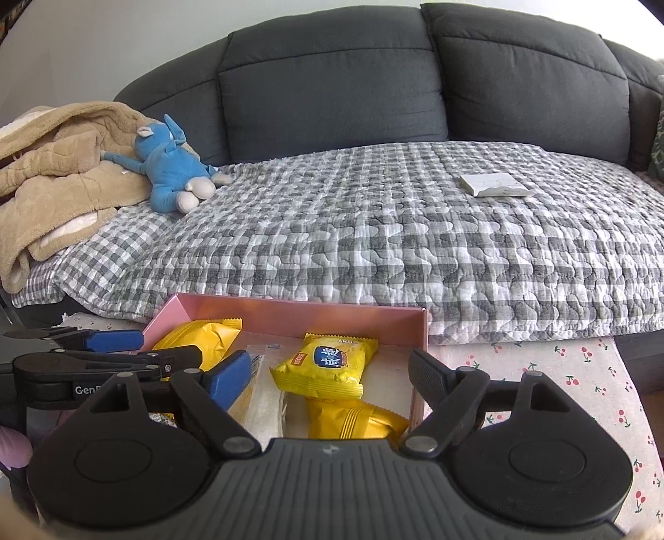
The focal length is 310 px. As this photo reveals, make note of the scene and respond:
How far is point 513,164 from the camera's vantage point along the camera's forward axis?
0.45m

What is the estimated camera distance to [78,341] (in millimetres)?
179

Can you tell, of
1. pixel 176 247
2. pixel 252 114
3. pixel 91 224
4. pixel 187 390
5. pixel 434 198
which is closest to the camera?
pixel 187 390

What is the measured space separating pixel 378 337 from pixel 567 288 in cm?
18.6

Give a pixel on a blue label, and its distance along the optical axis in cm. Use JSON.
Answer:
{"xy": [328, 361], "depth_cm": 20.5}

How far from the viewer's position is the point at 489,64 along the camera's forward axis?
1.670 ft

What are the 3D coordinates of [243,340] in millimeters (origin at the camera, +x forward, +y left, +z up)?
(282, 81, -55)

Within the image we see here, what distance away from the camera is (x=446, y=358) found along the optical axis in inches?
9.62

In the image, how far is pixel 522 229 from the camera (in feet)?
0.85

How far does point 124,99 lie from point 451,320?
1185 millimetres

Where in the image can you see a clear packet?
(265, 398)

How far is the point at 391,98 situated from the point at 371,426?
0.68 meters

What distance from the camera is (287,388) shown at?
0.20 meters

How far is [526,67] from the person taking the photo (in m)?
0.48

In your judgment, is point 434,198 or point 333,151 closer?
point 434,198

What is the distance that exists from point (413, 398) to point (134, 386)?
7.42 inches

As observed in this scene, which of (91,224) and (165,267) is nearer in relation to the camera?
(165,267)

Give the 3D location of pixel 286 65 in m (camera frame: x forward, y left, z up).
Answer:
(0.623, 0.106, 0.536)

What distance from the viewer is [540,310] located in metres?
0.23
